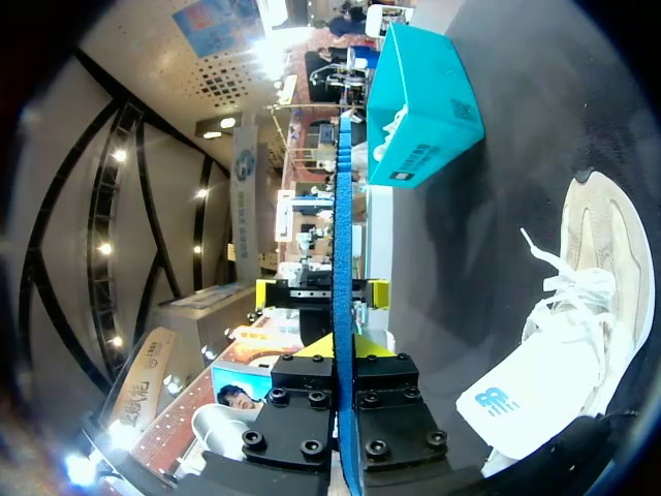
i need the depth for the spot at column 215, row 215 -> Roughly 6.66 m.
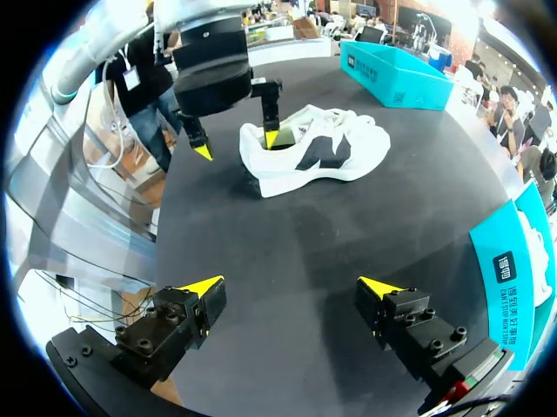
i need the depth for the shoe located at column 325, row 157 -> Roughly 0.28 m.
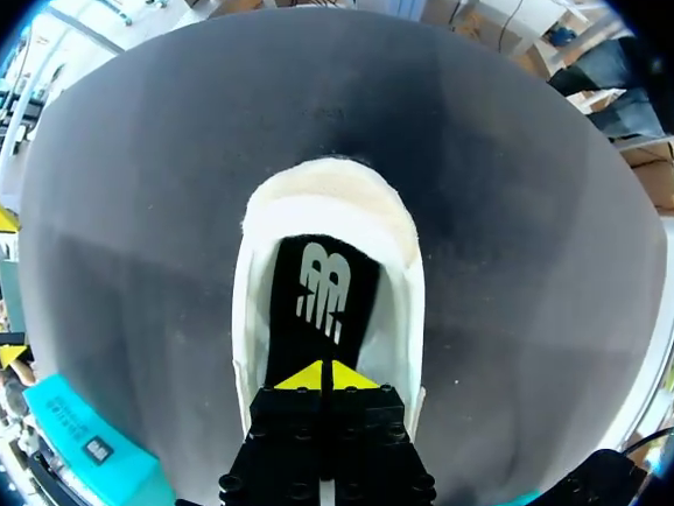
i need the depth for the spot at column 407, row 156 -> Roughly 0.17 m.
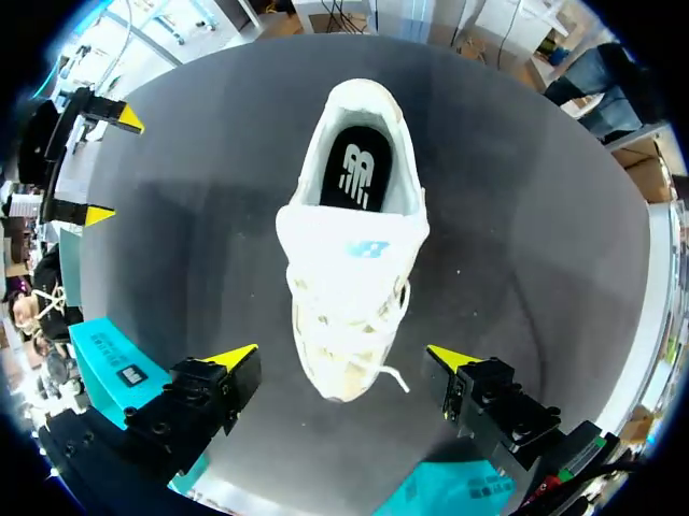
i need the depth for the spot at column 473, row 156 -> Roughly 0.22 m.
